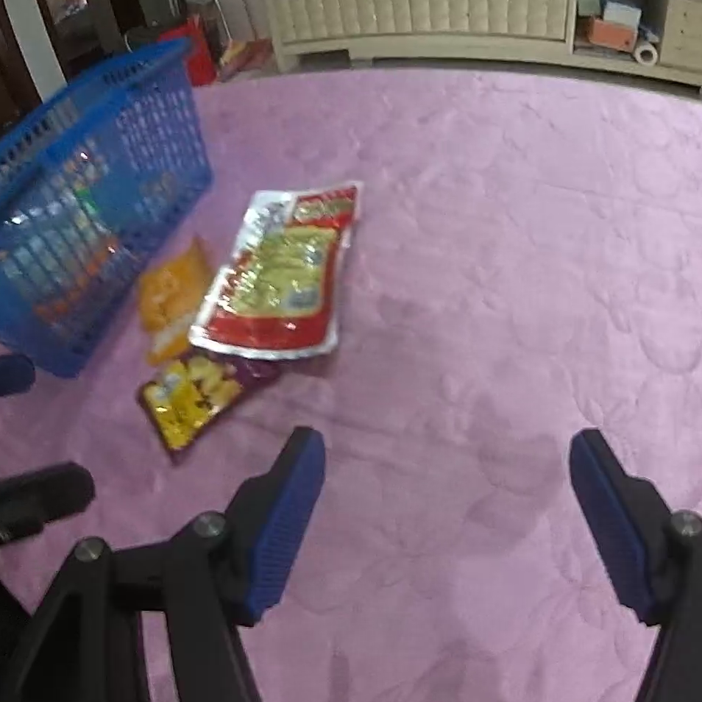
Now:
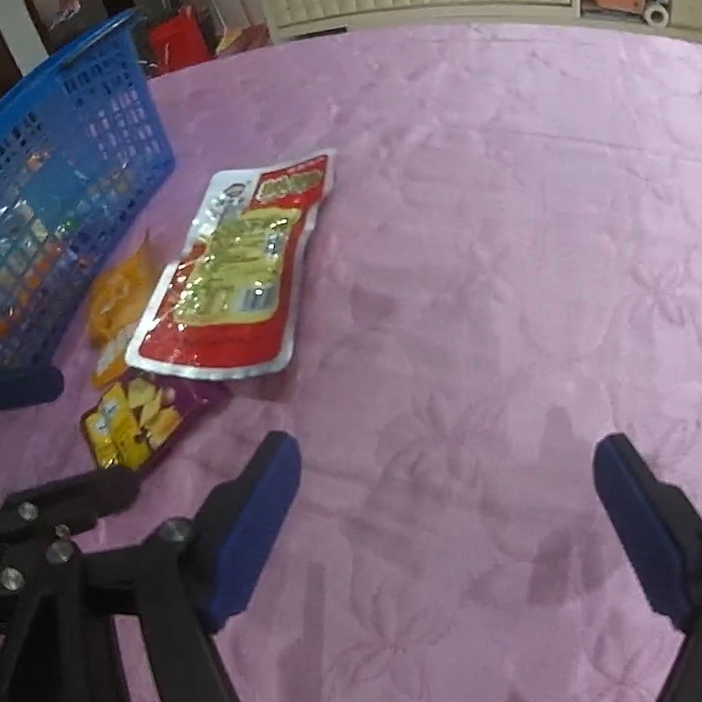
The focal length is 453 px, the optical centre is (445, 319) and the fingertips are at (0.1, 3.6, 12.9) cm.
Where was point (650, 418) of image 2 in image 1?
[601, 396]
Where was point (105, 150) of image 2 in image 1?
[158, 162]
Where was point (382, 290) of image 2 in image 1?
[403, 297]
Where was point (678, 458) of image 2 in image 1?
[622, 425]
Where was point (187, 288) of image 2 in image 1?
[239, 287]
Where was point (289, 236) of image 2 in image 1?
[327, 251]
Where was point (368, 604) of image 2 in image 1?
[393, 525]
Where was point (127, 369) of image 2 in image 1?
[189, 348]
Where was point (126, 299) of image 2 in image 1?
[178, 292]
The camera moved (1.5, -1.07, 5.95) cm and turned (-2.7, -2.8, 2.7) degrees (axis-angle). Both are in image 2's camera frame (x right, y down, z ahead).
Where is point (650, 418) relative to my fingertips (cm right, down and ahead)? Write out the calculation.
In image 1: (601, 396)
Lens distortion: large, but it has little effect on this depth
With the camera's turn undone = (601, 396) rotated by (2.7, 2.8, -2.7) degrees = (628, 367)
Shift in y = 367 - 418 = -51 px
Pixels from centre = 367 - 319 = 48 px
Depth = (focal length * move down - pixels from centre * move ahead) / shift = (453 * (-1.07) - 48 * 5.95) / (-51) = (-484.71 - 285.6) / (-51) = -770.31 / (-51) = 15.1 cm
Right of the camera ≈ 7.5 cm
Down from the camera ≈ 3.6 cm
Offset = (right, down, depth) - fingertips = (7.5, 3.6, 15.1) - (0.1, 3.6, 12.9) = (7.4, 0.0, 2.2) cm
If I closed now, would that point be between the fingertips? no
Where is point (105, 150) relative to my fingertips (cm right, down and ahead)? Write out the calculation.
In image 1: (158, 162)
Lens distortion: too large to triangulate
Depth by eye ≈ 20.8 cm
Right of the camera ≈ -21.3 cm
Down from the camera ≈ -10.6 cm
Offset = (right, down, depth) - fingertips = (-21.3, -10.6, 20.8) - (0.1, 3.6, 12.9) = (-21.4, -14.2, 7.9) cm
If I closed now, would that point be between the fingertips? no
